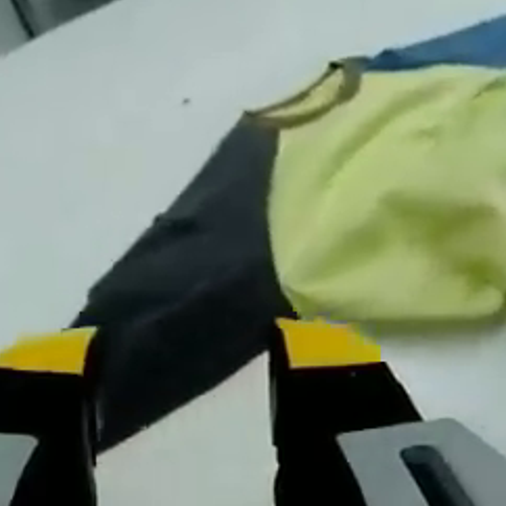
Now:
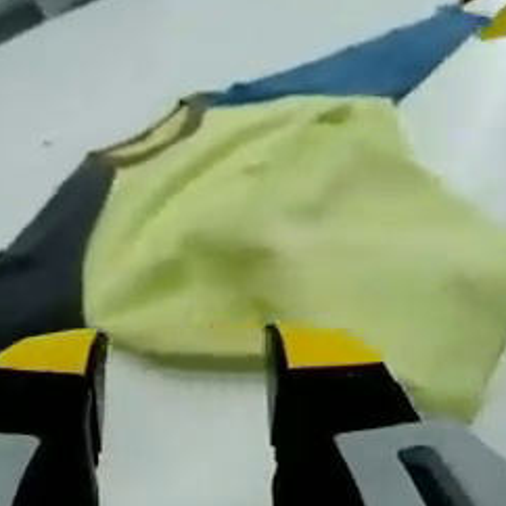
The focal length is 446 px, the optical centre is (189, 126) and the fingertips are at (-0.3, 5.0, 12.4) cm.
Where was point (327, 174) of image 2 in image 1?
out of view
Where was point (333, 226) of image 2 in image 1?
out of view
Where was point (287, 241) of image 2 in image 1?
[500, 201]
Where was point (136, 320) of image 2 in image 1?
[341, 285]
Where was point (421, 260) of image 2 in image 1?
out of view
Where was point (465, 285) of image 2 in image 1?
out of view
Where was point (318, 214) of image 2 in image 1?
out of view
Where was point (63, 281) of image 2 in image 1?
[244, 245]
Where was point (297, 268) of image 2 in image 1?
out of view
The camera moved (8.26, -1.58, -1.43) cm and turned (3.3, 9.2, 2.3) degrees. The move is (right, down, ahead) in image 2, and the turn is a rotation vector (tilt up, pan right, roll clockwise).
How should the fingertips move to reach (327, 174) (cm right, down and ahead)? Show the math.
Same point in image 1: out of view, so can't triangulate
Estimated depth ≈ 25.8 cm
Right of the camera ≈ 8.3 cm
Down from the camera ≈ 2.9 cm
From the fingertips = (right, down, depth) − fingertips = (8.3, 2.9, 25.8) − (-0.3, 5.0, 12.4) = (8.6, -2.1, 13.4) cm
Would closing now pinch that exact spot? no
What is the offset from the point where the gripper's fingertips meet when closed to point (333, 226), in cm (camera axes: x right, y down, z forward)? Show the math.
Same point in image 1: out of view, so can't triangulate
Estimated depth ≈ 23.0 cm
Right of the camera ≈ 7.9 cm
Down from the camera ≈ 5.5 cm
From the fingertips = (right, down, depth) − fingertips = (7.9, 5.5, 23.0) − (-0.3, 5.0, 12.4) = (8.2, 0.5, 10.6) cm
Would closing now pinch that exact spot? no
